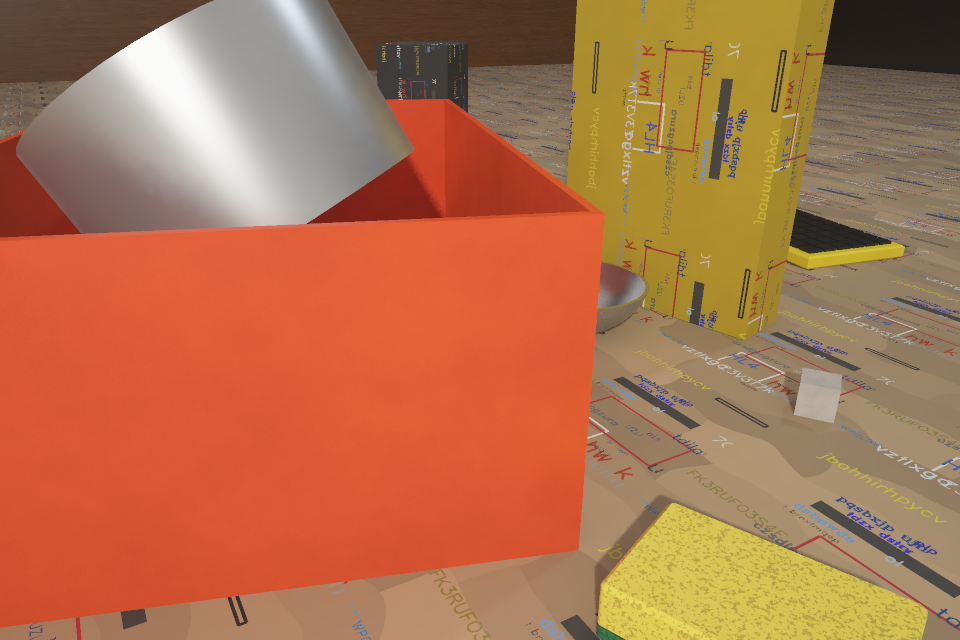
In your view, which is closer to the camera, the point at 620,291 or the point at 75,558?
the point at 75,558

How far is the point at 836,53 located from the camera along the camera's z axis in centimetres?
354.6

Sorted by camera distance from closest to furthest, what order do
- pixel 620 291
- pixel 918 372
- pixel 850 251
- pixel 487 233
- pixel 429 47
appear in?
pixel 487 233 < pixel 918 372 < pixel 620 291 < pixel 429 47 < pixel 850 251

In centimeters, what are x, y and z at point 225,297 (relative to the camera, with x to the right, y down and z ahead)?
(-9.6, -0.8, 27.3)

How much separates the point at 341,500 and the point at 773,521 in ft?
0.735

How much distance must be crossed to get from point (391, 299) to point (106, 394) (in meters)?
0.115

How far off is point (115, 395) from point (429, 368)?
0.122m

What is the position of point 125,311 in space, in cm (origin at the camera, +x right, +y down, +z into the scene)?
(-13.1, -0.3, 26.8)

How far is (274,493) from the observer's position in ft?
1.020

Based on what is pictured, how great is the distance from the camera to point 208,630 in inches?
12.20

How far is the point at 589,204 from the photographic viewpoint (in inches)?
11.96

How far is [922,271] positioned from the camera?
745mm

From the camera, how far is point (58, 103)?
0.969 feet

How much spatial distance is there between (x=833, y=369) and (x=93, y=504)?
48.8cm

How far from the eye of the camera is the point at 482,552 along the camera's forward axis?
346 millimetres

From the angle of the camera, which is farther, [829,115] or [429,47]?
[829,115]

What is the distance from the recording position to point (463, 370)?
0.306 metres
